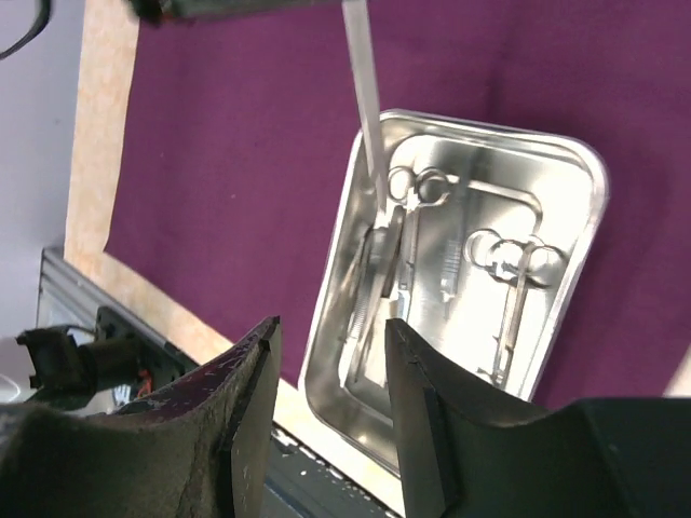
Would you say pixel column 340, row 222 or pixel column 289, row 261 is farther from the camera?
Answer: As for pixel column 340, row 222 and pixel column 289, row 261, the farther away is pixel column 289, row 261.
Farther one, pixel column 94, row 41 or pixel column 486, row 15?
Answer: Between pixel column 94, row 41 and pixel column 486, row 15, the one lying at greater depth is pixel column 94, row 41.
Pixel column 486, row 15 to pixel column 207, row 128, how far?
Answer: The direct distance between pixel column 486, row 15 and pixel column 207, row 128 works out to 29.4 centimeters.
Depth to pixel column 224, row 53, please.
Answer: The depth of pixel column 224, row 53 is 42.7 centimeters.
how far away is pixel column 207, row 128 from the camera in this shot
Answer: The camera sees pixel column 207, row 128 at a depth of 44.8 centimeters.
